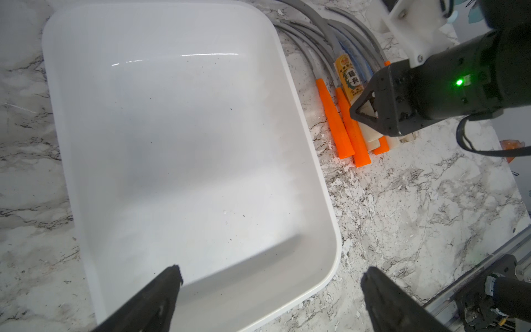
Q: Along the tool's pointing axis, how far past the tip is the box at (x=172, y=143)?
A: Approximately 180 millimeters.
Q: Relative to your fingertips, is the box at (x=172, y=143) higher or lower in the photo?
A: The box at (x=172, y=143) is higher in the photo.
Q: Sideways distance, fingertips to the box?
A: Left by 130 millimeters.
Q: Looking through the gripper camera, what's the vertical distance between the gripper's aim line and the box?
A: Up by 1 millimeter.
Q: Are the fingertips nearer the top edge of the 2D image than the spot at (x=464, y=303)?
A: Yes.
